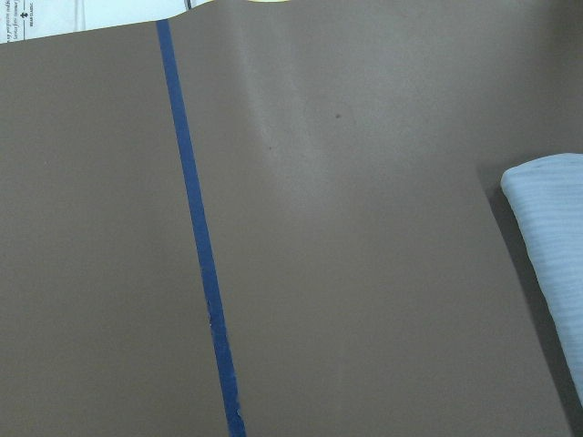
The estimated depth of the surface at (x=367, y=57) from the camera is 35.3cm.
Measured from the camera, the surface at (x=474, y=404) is 27.9cm away.
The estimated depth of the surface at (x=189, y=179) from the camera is 31.2cm.
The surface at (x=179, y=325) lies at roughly 28.2cm from the camera.
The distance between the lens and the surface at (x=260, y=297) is 29.1cm.
